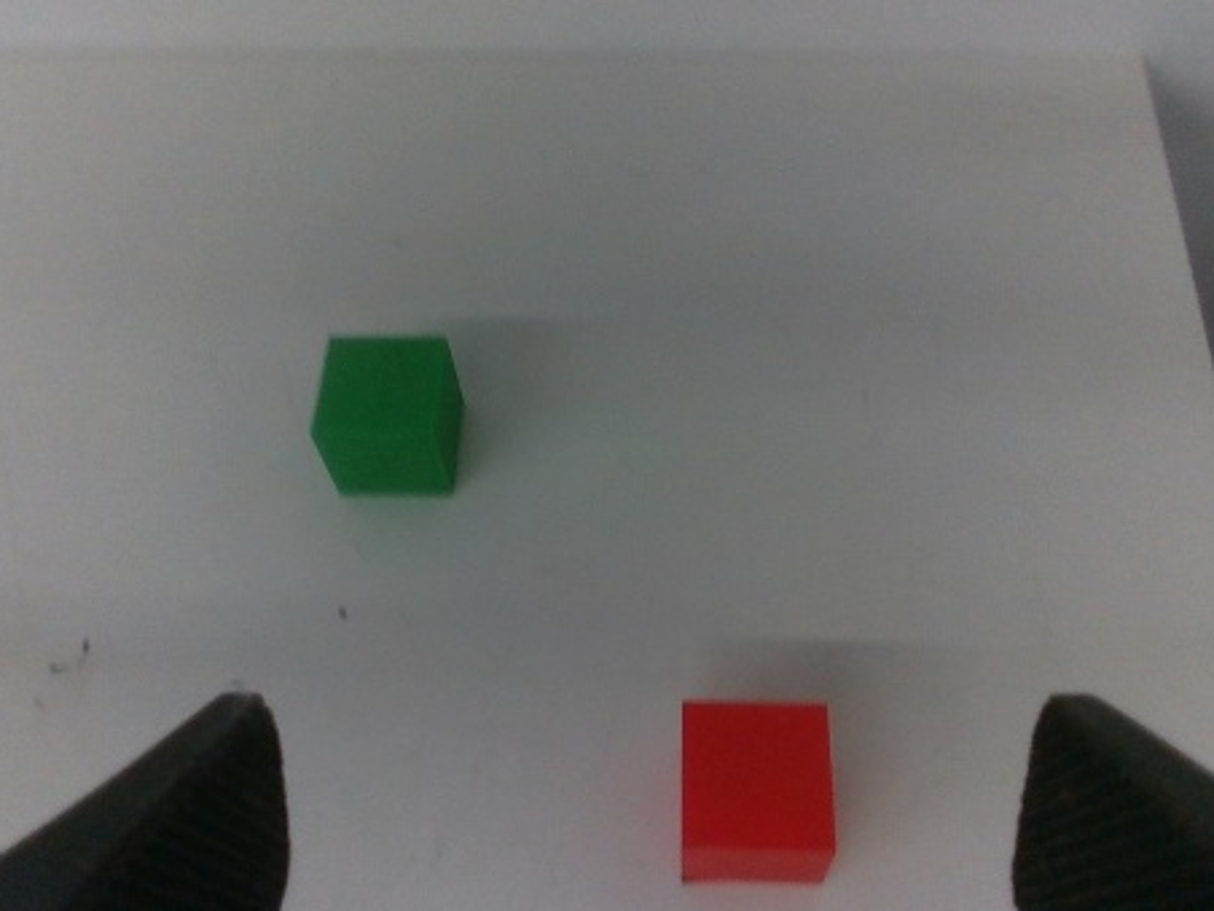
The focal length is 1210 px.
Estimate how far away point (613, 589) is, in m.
0.481
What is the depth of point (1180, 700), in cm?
45.1
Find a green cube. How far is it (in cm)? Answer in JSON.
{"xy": [390, 407], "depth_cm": 46.6}
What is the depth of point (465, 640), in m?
0.474
